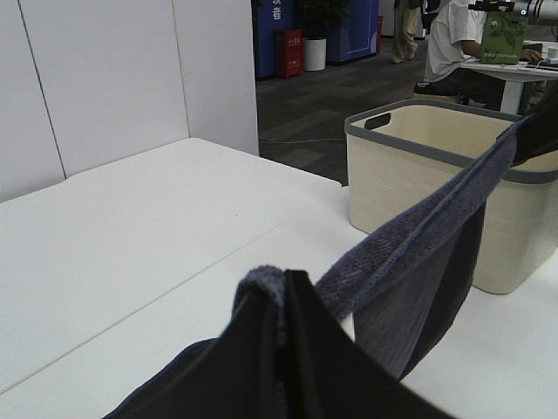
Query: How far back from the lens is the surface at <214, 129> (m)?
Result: 1.54
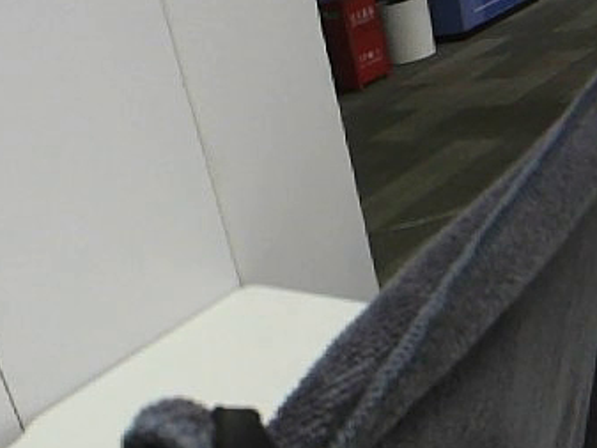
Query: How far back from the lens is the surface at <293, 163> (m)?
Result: 1.46
